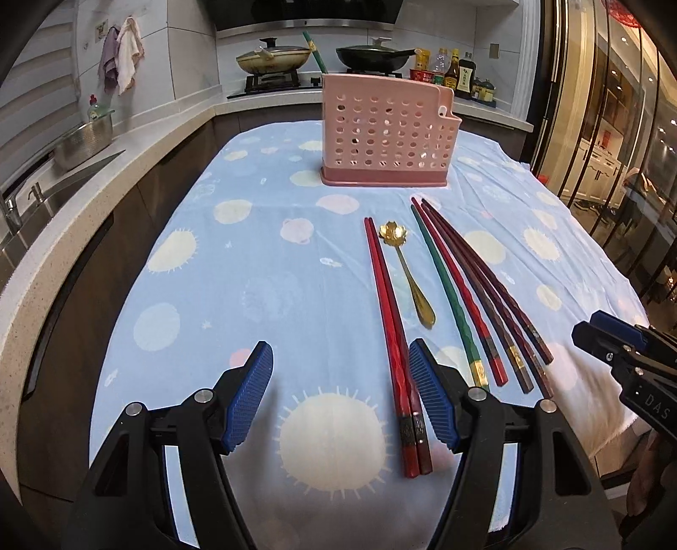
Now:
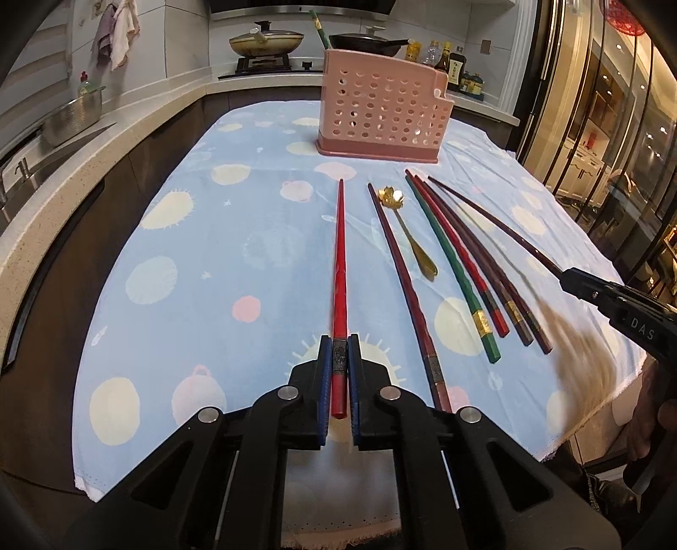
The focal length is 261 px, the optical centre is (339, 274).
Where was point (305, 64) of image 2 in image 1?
[313, 80]
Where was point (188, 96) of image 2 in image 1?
[197, 119]
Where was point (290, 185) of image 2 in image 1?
[290, 223]
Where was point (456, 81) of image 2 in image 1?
[467, 89]
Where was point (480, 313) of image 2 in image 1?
[478, 364]
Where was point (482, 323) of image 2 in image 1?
[479, 374]
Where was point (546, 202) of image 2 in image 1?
[561, 219]
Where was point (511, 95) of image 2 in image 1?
[523, 100]
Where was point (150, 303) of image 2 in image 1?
[156, 350]
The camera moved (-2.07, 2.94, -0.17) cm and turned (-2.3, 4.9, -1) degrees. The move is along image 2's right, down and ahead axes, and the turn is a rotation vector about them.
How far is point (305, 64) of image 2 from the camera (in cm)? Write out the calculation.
Match in image 1: (313, 80)
Lens distortion: too large to triangulate
Estimated depth ≈ 75.3 cm
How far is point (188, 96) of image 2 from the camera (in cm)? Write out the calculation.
Match in image 1: (197, 119)
Lens distortion: too large to triangulate
Estimated depth ≈ 49.8 cm
